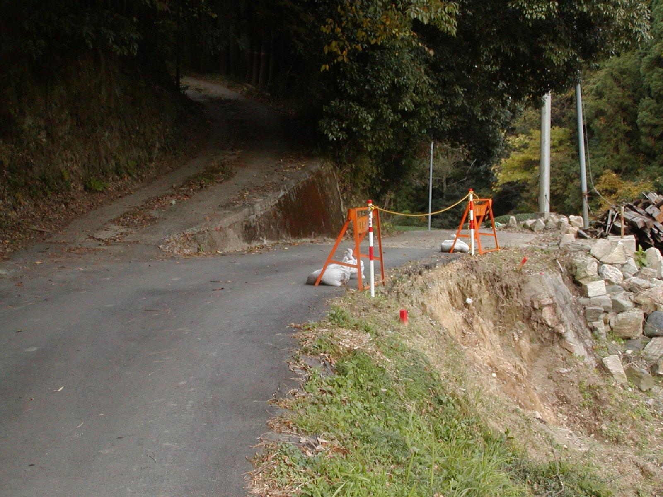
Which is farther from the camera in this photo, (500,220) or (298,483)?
(500,220)

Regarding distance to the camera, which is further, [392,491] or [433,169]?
[433,169]

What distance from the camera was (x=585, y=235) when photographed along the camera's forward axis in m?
17.9

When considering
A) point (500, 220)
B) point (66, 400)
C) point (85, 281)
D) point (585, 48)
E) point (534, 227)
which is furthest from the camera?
point (500, 220)

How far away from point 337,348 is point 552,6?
1247 centimetres

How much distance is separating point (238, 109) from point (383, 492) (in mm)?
22589

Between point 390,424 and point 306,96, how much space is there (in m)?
18.2

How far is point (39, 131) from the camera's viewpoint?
13.3 metres

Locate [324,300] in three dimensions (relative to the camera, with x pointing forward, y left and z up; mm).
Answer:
(7973, 99, -713)

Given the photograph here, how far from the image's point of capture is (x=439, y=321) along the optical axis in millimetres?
9000

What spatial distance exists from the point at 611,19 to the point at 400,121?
6.28m

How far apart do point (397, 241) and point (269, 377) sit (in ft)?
40.3

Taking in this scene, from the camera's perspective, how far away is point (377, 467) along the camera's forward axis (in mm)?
4090

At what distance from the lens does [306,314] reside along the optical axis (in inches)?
285

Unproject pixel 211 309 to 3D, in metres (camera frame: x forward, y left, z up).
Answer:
(7.50, 1.54, -0.78)

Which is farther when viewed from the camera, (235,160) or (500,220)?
(500,220)

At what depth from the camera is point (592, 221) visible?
19.9 metres

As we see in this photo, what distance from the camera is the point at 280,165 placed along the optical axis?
17500mm

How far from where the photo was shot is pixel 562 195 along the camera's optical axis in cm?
3569

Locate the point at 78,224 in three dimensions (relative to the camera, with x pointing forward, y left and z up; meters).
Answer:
(12.87, 5.56, 0.52)

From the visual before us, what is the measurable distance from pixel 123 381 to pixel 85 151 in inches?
431

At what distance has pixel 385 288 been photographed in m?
8.93

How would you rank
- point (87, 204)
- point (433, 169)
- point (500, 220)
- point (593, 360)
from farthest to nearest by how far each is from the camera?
point (433, 169)
point (500, 220)
point (87, 204)
point (593, 360)
